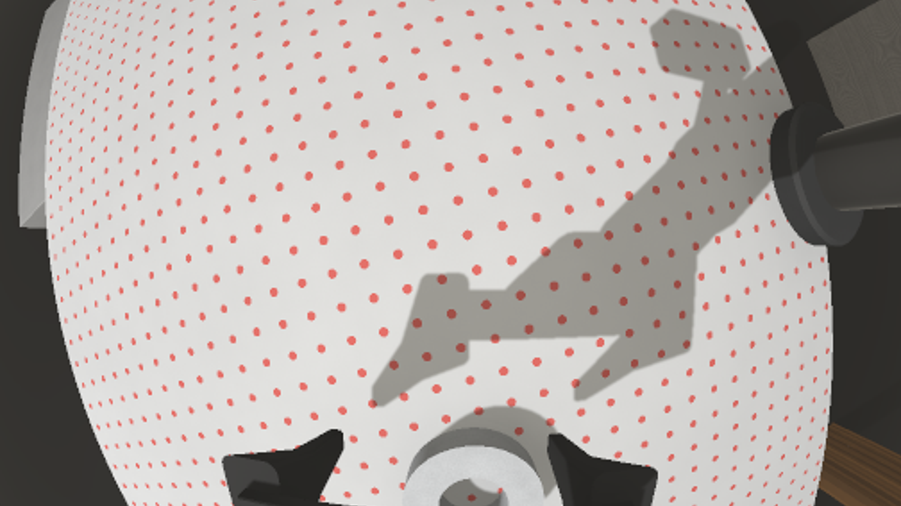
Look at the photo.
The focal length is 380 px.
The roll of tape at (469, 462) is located 1.5 cm from the end effector's fingertips.
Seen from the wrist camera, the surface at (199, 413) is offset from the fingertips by 13.9 cm to the left.
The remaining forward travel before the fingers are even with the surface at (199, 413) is 1.9 cm.
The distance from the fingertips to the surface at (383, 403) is 3.8 cm.
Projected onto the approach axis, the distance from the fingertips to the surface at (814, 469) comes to 3.2 cm.
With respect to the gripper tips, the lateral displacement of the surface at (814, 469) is 27.6 cm to the right.
